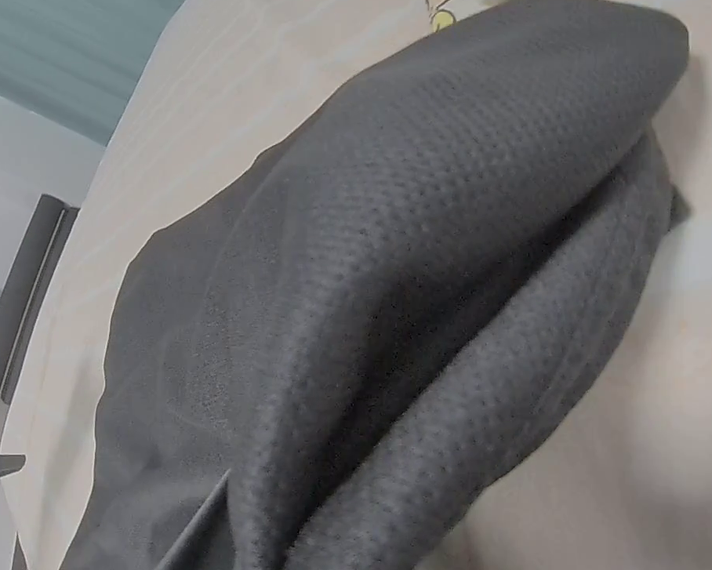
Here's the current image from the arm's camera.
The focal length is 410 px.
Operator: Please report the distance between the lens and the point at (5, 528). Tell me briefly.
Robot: Somewhere near 149.3 cm.
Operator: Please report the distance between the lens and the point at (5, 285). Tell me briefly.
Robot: Somewhere near 166.8 cm.
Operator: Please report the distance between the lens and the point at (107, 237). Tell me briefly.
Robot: Somewhere near 46.2 cm.
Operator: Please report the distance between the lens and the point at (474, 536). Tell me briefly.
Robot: Somewhere near 8.7 cm.
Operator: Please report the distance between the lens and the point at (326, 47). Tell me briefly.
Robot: Somewhere near 21.5 cm.
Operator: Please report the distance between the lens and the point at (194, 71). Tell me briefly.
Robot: Somewhere near 44.1 cm.
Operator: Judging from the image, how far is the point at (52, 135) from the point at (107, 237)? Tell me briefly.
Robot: 221.8 cm
